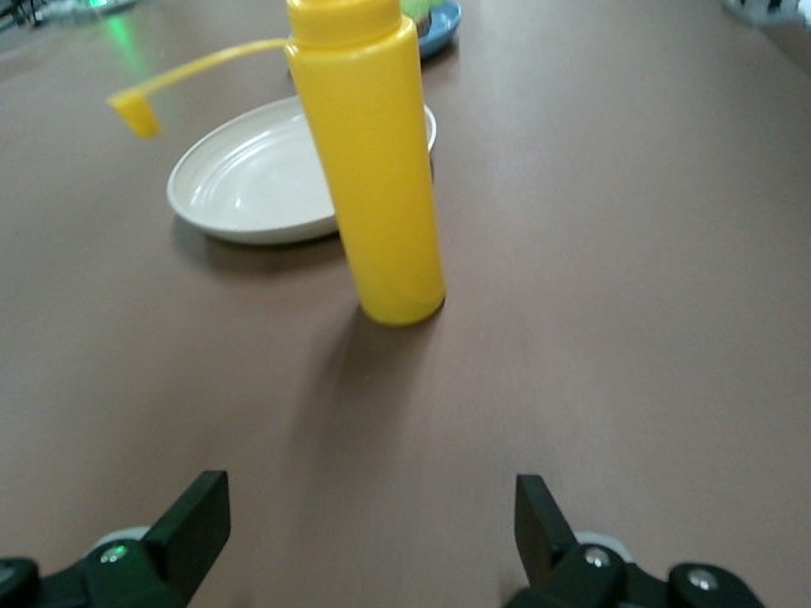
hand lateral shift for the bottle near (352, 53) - 0.3 in to the left
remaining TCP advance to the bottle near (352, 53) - 0.2 in
